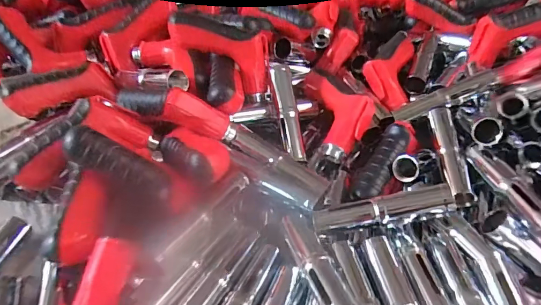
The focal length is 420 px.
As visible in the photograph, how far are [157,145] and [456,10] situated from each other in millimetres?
505

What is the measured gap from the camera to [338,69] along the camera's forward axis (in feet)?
1.949

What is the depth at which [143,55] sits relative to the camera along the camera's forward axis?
1.814 ft

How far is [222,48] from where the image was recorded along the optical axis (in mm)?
501

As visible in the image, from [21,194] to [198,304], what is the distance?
0.779 feet

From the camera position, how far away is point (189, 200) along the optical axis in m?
0.387

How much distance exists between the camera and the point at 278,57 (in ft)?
1.878

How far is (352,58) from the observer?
60.5 cm

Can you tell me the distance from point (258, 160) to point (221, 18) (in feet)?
0.666

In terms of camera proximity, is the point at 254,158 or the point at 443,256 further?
the point at 254,158

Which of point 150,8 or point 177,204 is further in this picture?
point 150,8

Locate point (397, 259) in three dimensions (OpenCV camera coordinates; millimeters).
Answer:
(111, 93, 363)

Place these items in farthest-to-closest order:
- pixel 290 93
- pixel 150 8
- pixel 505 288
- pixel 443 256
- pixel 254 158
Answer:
pixel 150 8
pixel 290 93
pixel 254 158
pixel 443 256
pixel 505 288

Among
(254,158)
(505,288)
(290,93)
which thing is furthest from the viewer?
(290,93)

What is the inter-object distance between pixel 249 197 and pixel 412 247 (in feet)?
0.525

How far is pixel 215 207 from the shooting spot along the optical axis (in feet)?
1.313

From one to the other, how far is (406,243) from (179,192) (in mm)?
210

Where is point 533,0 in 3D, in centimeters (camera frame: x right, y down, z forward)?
(38.5, -22.2, 60.9)

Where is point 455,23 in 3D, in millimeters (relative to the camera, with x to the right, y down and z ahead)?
(282, -196, 635)

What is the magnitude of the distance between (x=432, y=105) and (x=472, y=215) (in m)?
0.150

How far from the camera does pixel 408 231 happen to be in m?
0.387

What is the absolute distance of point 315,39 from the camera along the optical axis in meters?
0.596

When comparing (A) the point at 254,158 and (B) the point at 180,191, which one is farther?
(A) the point at 254,158
